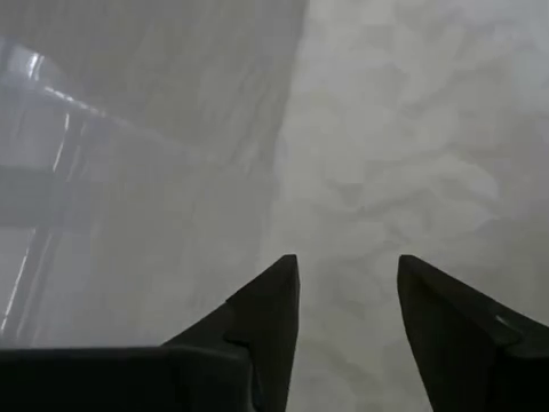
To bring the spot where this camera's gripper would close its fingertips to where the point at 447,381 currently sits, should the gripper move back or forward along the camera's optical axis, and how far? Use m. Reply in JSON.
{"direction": "back", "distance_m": 0.037}

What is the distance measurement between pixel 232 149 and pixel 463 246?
0.349ft

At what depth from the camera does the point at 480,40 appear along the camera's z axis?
13.2cm

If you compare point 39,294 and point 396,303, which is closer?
point 396,303

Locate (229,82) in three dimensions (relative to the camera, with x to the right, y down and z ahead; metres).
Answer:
(-0.020, -0.057, 0.175)

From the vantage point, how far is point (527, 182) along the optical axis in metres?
0.124

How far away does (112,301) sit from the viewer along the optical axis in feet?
0.639

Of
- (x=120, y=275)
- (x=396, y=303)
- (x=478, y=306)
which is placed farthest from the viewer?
(x=120, y=275)

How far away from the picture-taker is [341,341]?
0.149 m

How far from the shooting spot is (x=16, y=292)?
0.727ft

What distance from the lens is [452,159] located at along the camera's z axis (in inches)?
5.31

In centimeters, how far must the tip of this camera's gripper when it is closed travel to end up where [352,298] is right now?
4.5

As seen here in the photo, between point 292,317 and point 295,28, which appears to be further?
point 295,28

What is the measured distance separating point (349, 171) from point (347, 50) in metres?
0.051

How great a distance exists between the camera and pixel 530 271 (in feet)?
0.403

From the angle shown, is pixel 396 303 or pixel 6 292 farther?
pixel 6 292

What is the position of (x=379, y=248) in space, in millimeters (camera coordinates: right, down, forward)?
(42, 17, 144)

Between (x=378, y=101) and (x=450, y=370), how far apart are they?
0.108m

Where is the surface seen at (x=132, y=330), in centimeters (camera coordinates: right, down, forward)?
(-7.0, 6.1, 18.9)

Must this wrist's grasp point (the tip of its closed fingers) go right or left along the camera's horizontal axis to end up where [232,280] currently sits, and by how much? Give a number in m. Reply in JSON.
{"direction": "left", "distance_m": 0.040}

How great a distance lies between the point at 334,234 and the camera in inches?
5.97

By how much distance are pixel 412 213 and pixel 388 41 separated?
7.0 centimetres

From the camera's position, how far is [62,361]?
3.8 cm

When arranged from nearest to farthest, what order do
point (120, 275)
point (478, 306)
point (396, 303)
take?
point (478, 306) → point (396, 303) → point (120, 275)

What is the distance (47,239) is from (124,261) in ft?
0.177

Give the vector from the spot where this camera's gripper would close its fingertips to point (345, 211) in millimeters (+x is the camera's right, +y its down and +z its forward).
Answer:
(8, -18, 43)

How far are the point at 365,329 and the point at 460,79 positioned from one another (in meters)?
0.104
